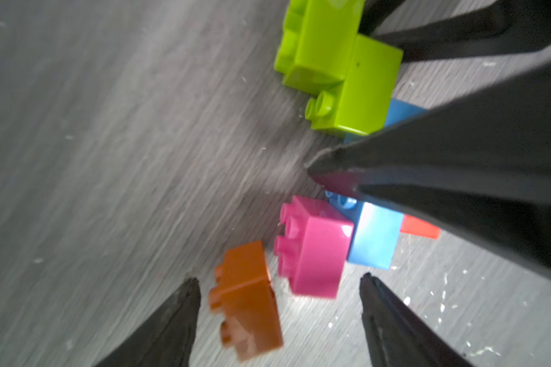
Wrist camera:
**Question:** Please give the horizontal and the vertical move that line up the jaws with the lime green square brick near 321,21. [m] Answer in a sentence.
**Answer:** In the plane at right angles to the fingers, the tool must move to align with the lime green square brick near 321,21 by 0.016 m to the right and 0.098 m up.

**Question:** Robot self-check: advance 0.04 m in gripper direction; still short of the lime green square brick near 321,21? (Y/N)
**Answer:** N.

